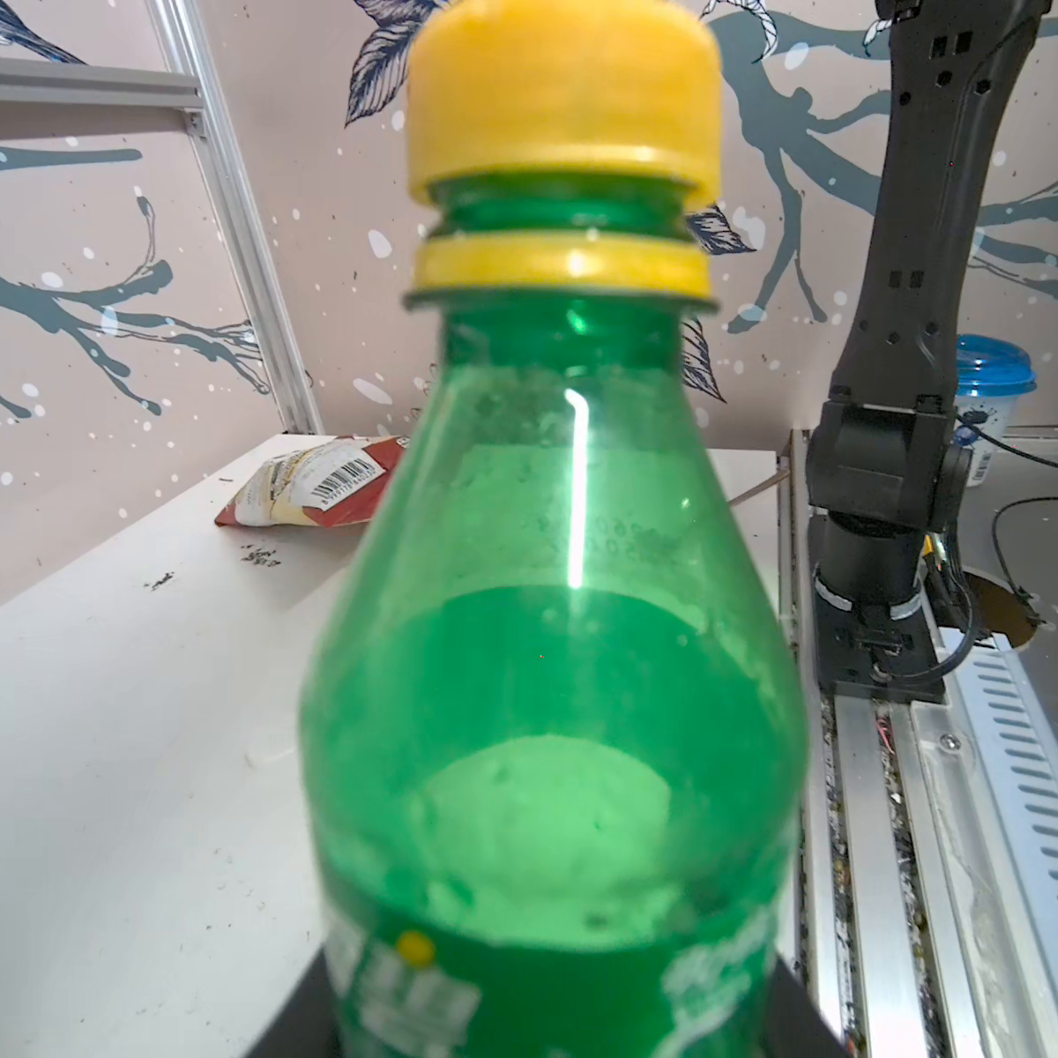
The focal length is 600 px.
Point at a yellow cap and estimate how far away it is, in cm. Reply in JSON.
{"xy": [571, 85], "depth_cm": 5.8}
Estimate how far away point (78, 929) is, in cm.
30.6
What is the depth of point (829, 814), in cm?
32.0
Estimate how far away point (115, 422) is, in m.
0.707
